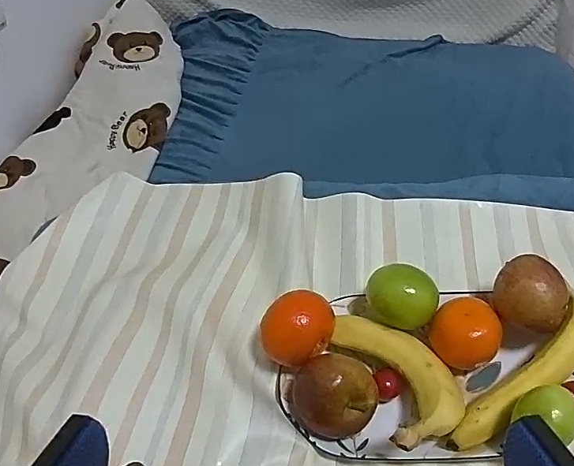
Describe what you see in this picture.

Various fruits sit on and around a plate on a striped cloth, with blue fabric and a teddy bear print fabric behind them.

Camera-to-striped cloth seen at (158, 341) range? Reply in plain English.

The camera's distance to the striped cloth seen at (158, 341) comes out to 39.4 centimeters.

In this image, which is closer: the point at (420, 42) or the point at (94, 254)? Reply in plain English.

The point at (420, 42) and the point at (94, 254) differ in depth, and the closer of them is the point at (94, 254).

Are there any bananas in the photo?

Yes, there are.

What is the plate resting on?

The plate is resting on a striped cloth.

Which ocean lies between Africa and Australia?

The Indian Ocean

